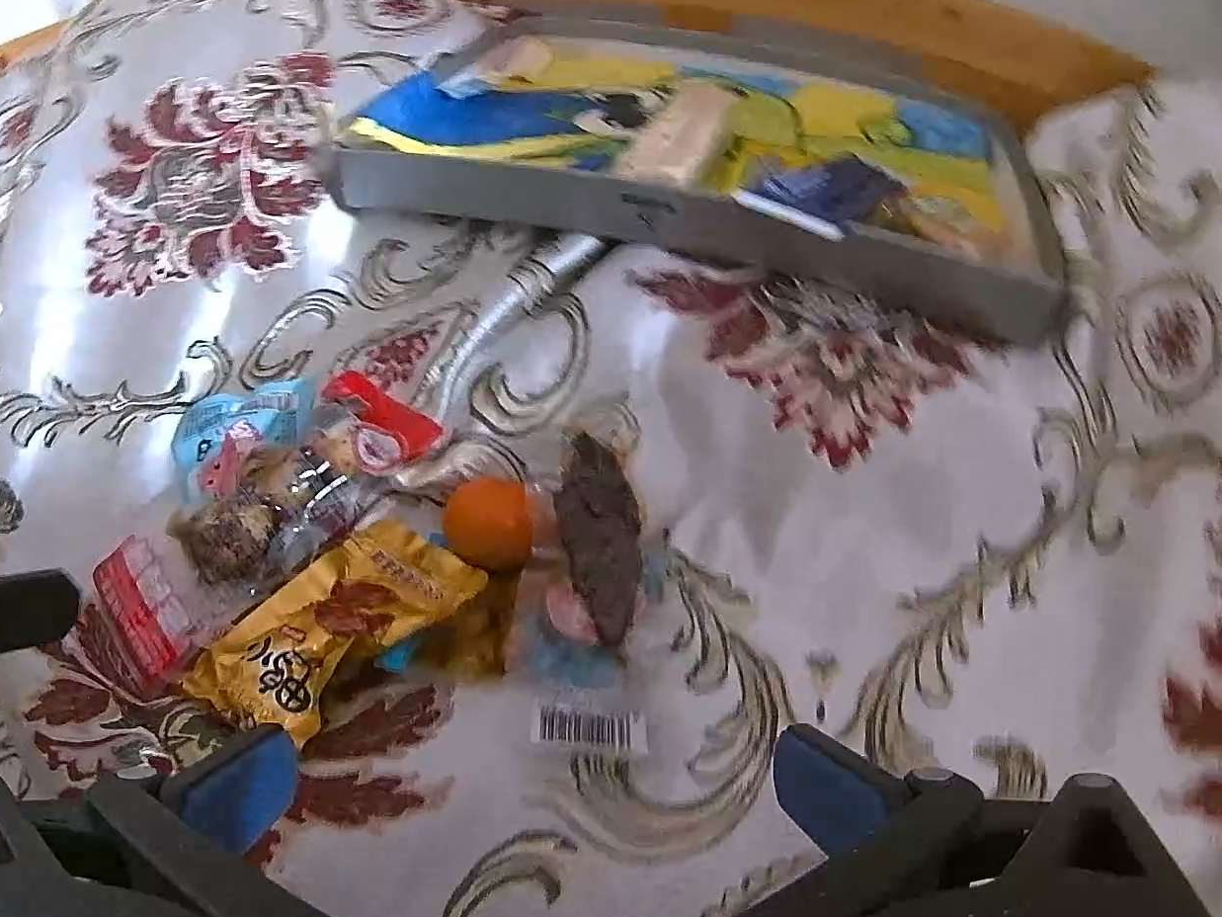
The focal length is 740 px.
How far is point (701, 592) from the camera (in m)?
0.26
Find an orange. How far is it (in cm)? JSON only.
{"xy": [485, 511], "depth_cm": 26.4}
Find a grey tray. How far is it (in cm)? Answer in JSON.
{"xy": [1012, 301], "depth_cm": 24.9}
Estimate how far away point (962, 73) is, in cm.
36.6
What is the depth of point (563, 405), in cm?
28.4
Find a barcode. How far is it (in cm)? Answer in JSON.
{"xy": [562, 725], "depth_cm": 21.8}
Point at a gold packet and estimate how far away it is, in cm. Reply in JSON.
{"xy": [380, 587], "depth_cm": 26.5}
